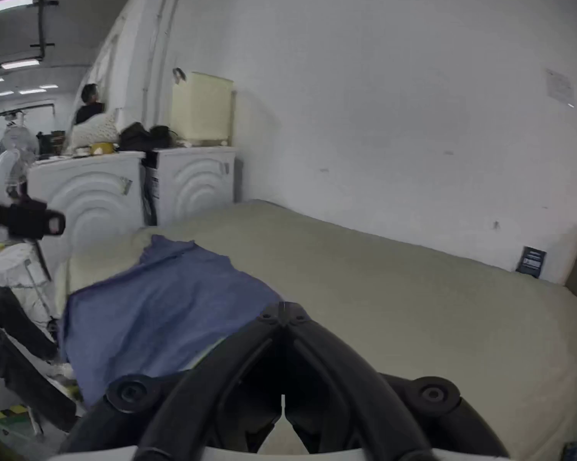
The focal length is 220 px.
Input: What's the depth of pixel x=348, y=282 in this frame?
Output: 64.2 cm
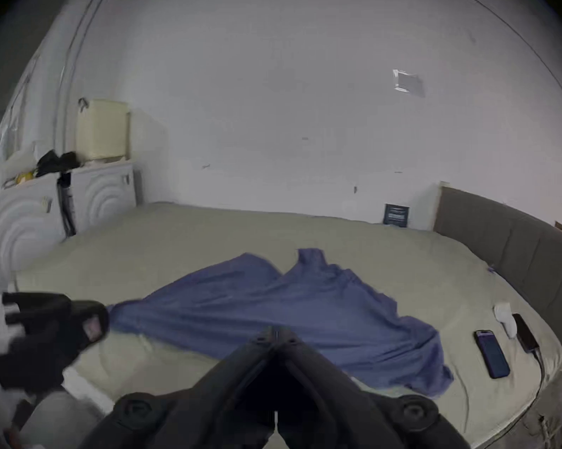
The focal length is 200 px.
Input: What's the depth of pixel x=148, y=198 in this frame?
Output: 140.2 cm
